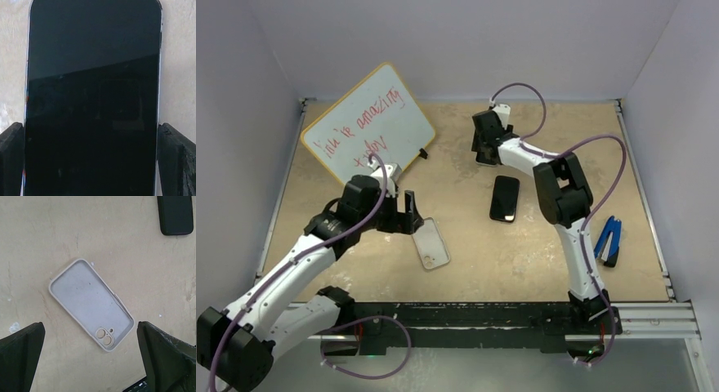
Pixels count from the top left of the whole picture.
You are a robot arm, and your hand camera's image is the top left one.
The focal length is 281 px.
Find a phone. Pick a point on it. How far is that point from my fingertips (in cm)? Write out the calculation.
Where the fingertips would meet: at (92, 129), depth ≈ 15.0 cm
Phone: at (91, 89), depth ≈ 15.1 cm
Ahead = object depth - fingertip depth = 15.1 - 15.0 = 0.1 cm
Right of the fingertips ≈ -0.1 cm
Down from the fingertips ≈ -2.1 cm
Straight-line distance = √(ahead² + right² + down²) = √(0.1² + (-0.1)² + (-2.1)²) = 2.1 cm
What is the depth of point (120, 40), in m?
0.150
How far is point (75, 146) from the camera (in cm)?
15.2
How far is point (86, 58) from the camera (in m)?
0.151
